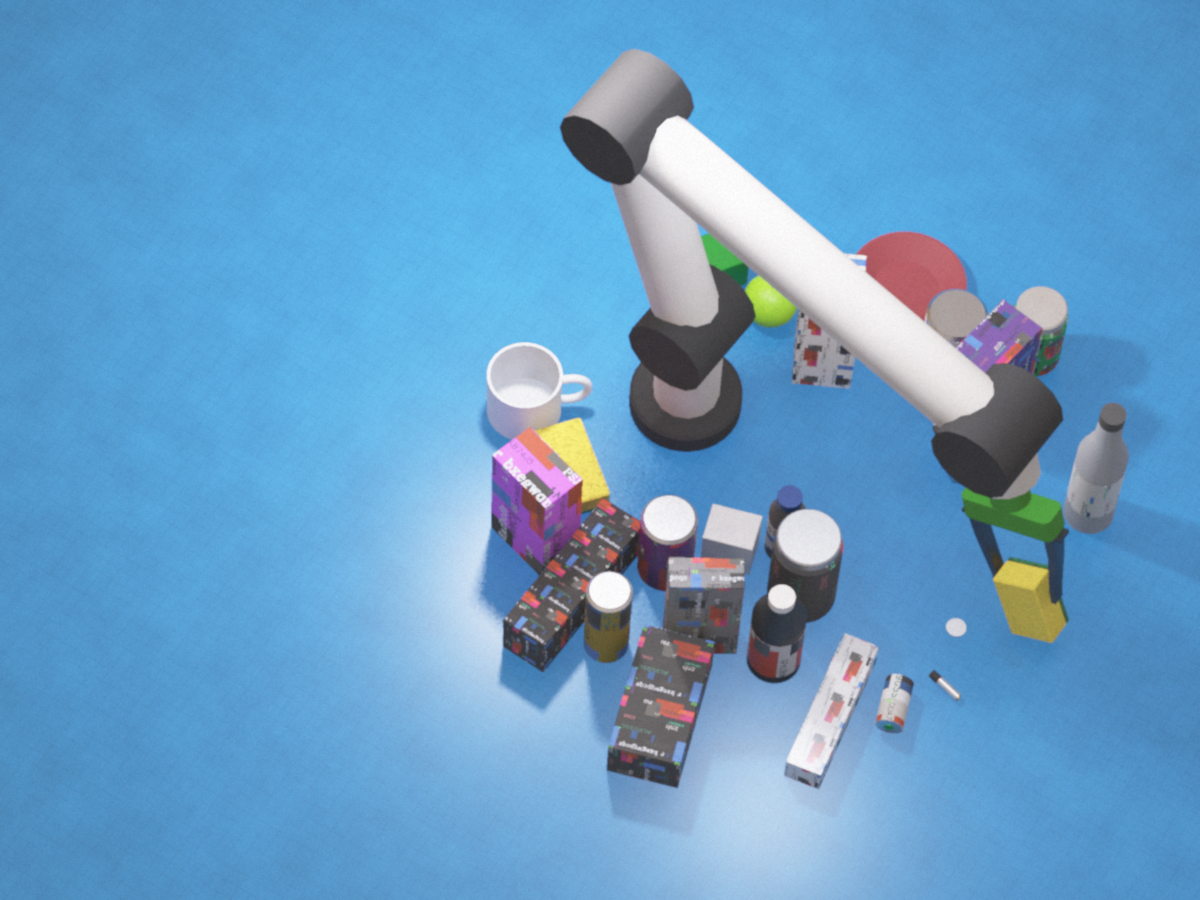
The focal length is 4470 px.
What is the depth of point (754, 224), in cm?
492.8
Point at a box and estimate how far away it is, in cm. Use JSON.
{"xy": [705, 600], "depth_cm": 509.0}
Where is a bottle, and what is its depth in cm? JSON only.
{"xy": [776, 635], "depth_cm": 509.2}
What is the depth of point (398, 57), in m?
5.61
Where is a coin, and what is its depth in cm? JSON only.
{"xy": [956, 627], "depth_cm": 523.0}
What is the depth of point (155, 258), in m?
5.45
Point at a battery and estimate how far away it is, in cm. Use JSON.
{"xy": [894, 703], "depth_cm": 514.4}
